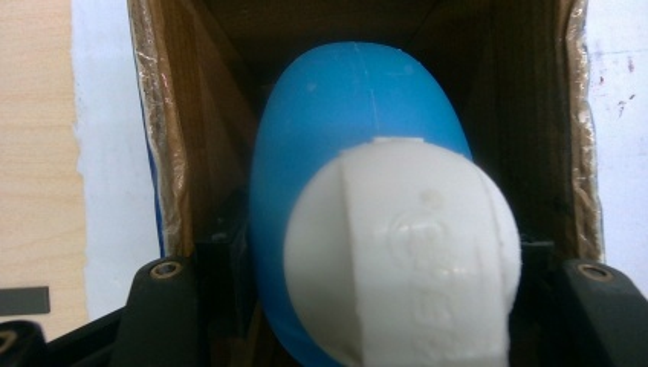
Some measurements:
Q: Nearer to camera: pixel <48, 165>, or the white cap at <405, 259>? Answer in JSON.
A: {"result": "white cap at <405, 259>"}
